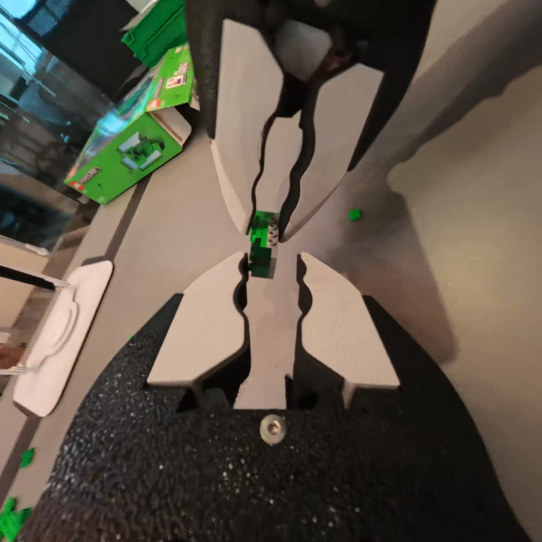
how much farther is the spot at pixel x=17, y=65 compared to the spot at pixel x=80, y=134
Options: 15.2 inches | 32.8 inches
32.8 inches
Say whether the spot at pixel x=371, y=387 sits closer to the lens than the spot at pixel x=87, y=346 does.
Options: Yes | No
Yes
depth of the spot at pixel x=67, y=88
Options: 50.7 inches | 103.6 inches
103.6 inches
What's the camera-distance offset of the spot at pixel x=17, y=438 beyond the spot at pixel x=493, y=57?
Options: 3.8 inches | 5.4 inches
5.4 inches
